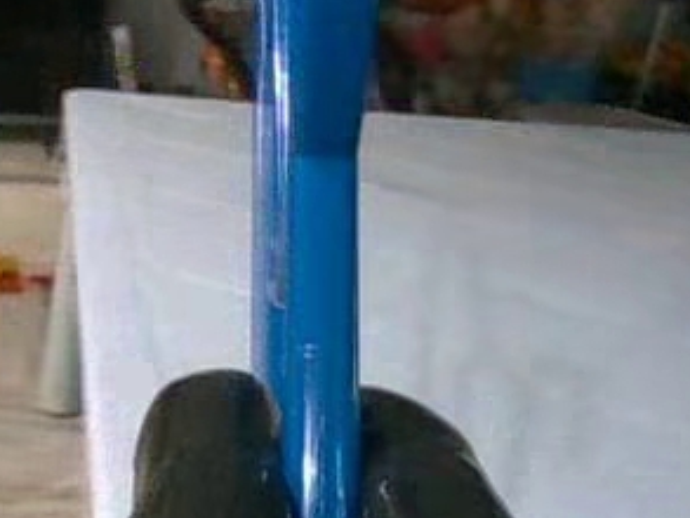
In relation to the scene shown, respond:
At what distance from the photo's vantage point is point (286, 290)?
0.083 metres

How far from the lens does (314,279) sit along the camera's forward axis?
8.2cm

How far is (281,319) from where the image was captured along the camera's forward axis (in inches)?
3.27

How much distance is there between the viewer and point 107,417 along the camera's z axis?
1.122 ft

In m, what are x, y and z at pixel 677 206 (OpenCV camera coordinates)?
(0.267, -0.041, 0.818)

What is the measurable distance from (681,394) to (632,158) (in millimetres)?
515

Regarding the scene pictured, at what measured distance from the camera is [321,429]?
0.076m

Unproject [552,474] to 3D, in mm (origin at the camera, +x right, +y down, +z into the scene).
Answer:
(77, 81, 361)

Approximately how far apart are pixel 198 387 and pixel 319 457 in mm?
17

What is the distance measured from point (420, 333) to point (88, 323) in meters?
0.158

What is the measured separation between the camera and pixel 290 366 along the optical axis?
80 millimetres

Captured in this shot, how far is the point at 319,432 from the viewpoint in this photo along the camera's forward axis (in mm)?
76

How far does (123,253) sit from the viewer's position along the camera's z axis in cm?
50.9

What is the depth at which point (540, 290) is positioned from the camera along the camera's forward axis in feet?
1.800

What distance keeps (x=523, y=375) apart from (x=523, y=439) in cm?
5.9

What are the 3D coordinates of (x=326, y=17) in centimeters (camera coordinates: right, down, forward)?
(-0.2, -2.0, 8.2)
